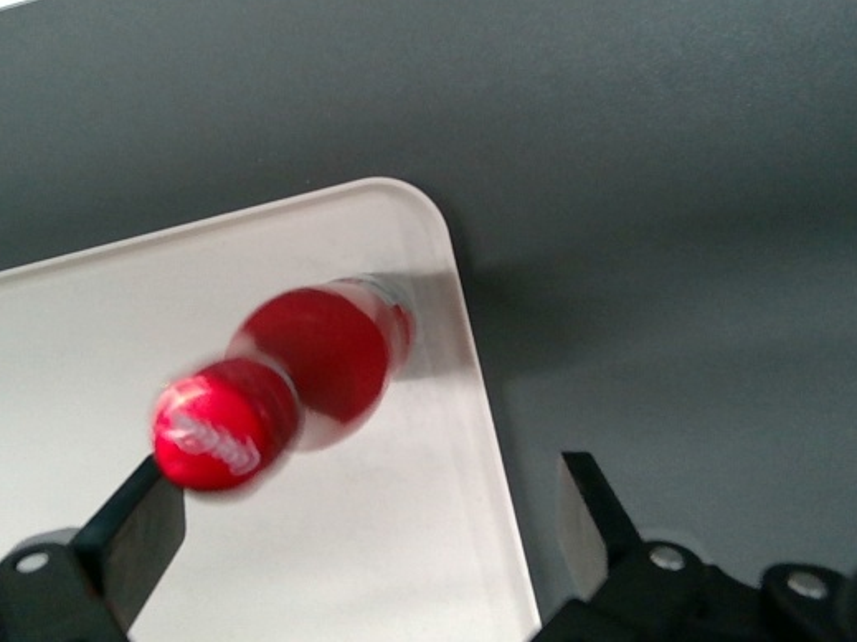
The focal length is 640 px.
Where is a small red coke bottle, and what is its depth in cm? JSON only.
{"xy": [309, 362], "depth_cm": 16.4}
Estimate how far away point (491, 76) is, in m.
0.30
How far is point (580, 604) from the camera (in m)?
0.08
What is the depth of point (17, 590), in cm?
9.0
